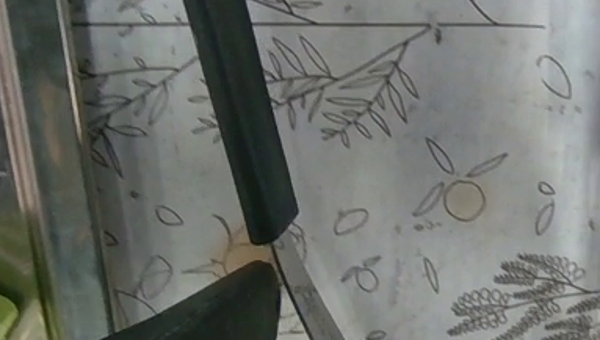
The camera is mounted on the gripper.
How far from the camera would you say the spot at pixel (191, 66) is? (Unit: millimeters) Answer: 152 millimeters
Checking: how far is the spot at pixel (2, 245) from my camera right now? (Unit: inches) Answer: 6.4 inches
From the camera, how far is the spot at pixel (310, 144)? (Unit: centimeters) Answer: 15.1 centimeters
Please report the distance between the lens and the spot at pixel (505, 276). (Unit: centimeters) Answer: 14.8 centimeters
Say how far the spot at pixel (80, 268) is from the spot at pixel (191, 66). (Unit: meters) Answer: 0.049 meters
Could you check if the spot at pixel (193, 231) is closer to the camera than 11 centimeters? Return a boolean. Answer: False
